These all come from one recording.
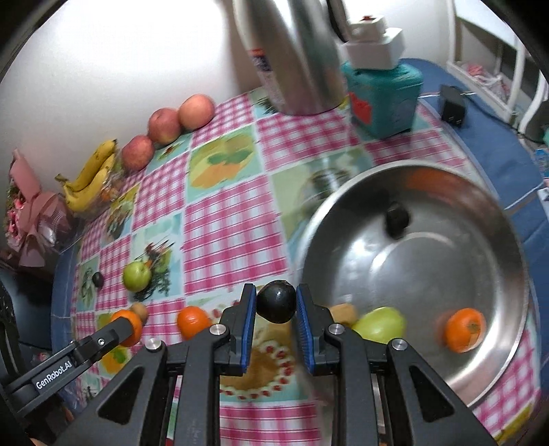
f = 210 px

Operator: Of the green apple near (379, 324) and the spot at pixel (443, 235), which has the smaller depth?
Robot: the green apple near (379, 324)
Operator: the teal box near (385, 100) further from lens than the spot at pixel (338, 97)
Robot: nope
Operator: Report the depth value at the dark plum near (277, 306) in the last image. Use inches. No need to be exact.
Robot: 4 in
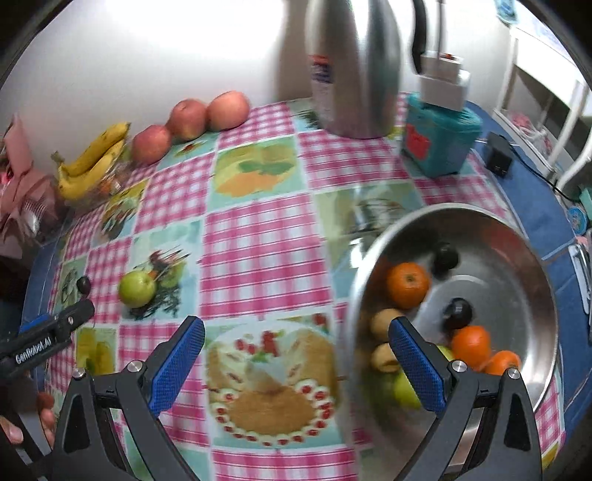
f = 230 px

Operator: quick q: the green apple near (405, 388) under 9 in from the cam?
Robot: yep
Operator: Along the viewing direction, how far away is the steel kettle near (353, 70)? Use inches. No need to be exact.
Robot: 8 in
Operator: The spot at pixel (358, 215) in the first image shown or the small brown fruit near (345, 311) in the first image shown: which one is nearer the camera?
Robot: the small brown fruit near (345, 311) in the first image shown
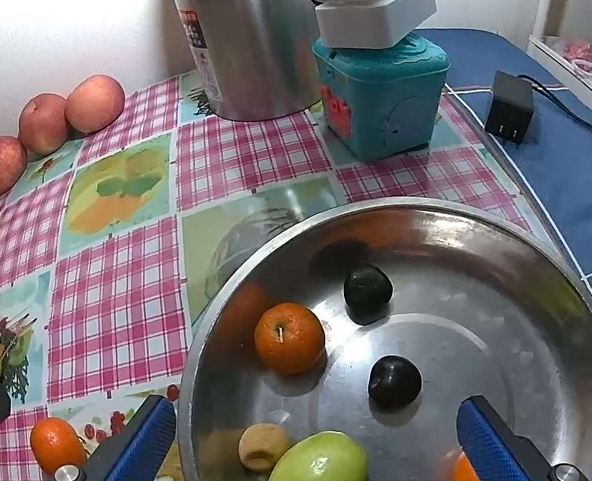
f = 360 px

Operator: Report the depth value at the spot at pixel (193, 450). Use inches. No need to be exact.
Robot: 5 in
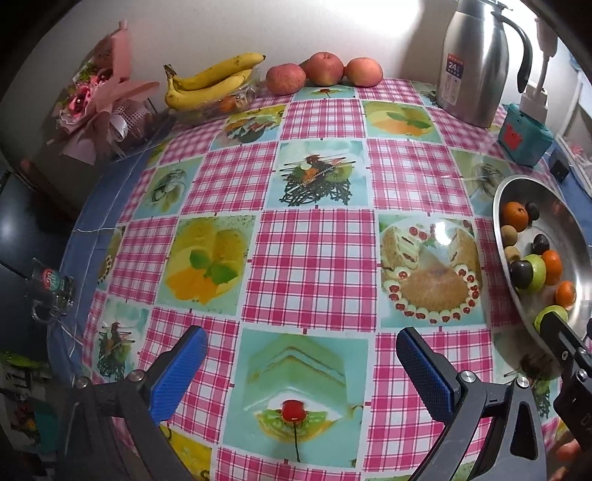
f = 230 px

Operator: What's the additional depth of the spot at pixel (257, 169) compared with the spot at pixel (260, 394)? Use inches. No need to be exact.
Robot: 4 in
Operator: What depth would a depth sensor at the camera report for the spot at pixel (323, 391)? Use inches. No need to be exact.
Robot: 6 in
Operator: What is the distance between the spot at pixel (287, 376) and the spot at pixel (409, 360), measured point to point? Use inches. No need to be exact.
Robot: 5 in
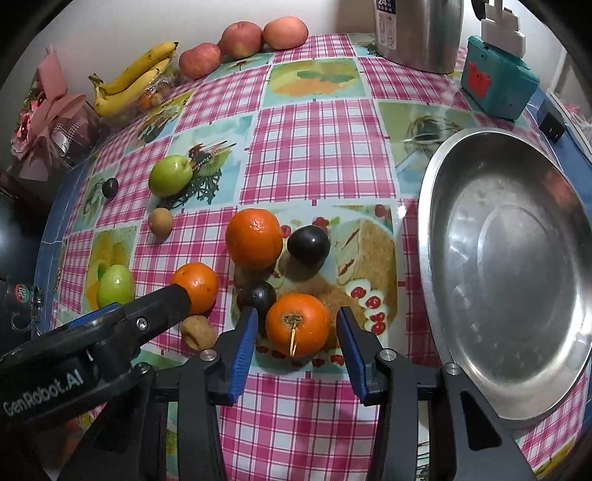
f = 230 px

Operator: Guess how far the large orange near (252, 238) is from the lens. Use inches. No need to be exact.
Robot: 5 in
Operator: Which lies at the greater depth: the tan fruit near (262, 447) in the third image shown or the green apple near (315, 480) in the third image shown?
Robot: the tan fruit
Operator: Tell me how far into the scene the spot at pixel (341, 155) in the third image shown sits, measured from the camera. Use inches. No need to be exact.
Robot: 11 in
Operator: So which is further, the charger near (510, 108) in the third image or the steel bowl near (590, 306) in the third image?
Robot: the charger
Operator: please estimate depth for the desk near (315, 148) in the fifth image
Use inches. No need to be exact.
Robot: 7 in
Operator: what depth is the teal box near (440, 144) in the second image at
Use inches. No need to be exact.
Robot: 7 in
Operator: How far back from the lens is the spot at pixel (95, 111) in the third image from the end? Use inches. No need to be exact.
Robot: 14 in
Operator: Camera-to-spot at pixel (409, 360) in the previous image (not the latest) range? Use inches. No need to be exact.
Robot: 3 in
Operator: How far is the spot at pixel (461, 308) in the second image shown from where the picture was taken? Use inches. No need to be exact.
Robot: 6 in
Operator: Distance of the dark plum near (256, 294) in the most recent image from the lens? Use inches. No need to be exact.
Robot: 5 in
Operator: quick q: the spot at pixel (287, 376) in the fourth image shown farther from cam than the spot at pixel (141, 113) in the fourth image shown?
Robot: nope
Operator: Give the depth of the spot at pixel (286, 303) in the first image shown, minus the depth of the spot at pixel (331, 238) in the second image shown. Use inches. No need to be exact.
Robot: -4 in
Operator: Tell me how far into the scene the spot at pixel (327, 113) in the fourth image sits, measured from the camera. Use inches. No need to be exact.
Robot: 12 in
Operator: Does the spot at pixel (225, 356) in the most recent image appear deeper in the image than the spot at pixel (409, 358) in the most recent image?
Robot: nope
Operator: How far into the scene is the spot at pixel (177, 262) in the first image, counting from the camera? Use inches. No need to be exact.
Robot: 9 in
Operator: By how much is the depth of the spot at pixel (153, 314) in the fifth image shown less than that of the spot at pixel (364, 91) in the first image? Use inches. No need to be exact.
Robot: 4 in
